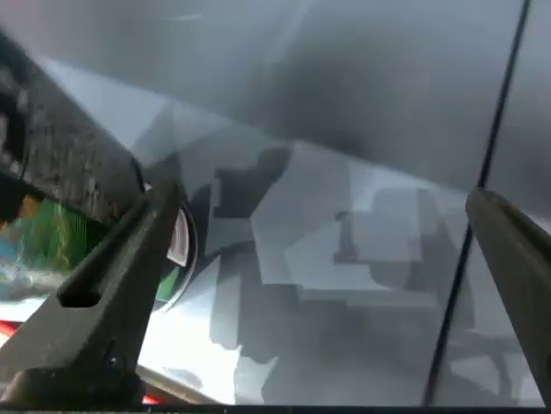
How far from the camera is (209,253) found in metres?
0.184

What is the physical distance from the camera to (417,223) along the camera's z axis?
0.177 metres

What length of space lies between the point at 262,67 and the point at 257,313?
0.469 feet

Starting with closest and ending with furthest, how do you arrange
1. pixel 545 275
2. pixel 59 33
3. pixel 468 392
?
pixel 545 275
pixel 468 392
pixel 59 33

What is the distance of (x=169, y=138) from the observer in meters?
0.215

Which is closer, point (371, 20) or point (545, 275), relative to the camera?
point (545, 275)

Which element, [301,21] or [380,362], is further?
[301,21]

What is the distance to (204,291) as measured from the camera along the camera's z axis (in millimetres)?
176

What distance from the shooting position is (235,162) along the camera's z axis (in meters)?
0.202

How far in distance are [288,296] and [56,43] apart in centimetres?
23.1

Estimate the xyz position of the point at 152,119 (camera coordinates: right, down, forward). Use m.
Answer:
(-0.071, -0.051, 0.222)

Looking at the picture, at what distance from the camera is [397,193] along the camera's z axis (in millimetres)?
184

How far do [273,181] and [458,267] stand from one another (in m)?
0.098

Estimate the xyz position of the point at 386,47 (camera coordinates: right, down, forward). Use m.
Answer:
(0.067, -0.096, 0.222)

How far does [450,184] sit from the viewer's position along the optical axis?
0.183 meters

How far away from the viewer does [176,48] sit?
24.2 cm

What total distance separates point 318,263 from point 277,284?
0.021 metres

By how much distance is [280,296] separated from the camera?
171 millimetres

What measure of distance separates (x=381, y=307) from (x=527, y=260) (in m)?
0.084

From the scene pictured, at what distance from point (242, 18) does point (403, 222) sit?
0.166 meters

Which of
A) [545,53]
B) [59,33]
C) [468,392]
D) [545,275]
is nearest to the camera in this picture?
[545,275]

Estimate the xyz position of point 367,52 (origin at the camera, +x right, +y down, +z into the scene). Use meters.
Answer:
(0.056, -0.093, 0.222)

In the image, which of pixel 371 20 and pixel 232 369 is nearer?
pixel 232 369
